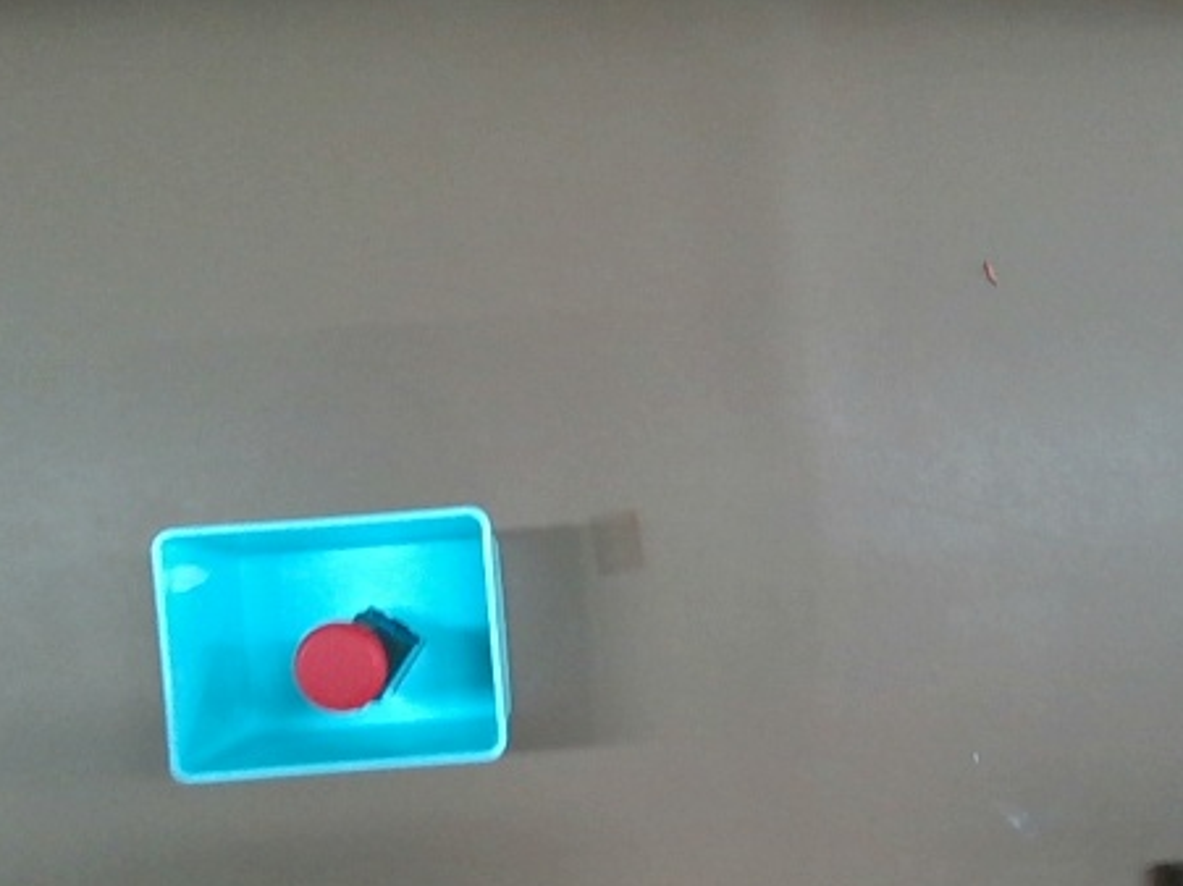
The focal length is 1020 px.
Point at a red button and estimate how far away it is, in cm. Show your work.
Location: (339, 659)
Edge pixels: (295, 665), (389, 665)
Size in the image = 389 - 295 = 94 px
Physical size ~ 4.0 cm
Depth = focal length * physical size / size in the image = 1020 * 4.0 / 94 = 43.4 cm
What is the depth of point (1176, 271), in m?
0.50
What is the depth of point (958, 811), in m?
0.51
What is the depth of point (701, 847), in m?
0.51
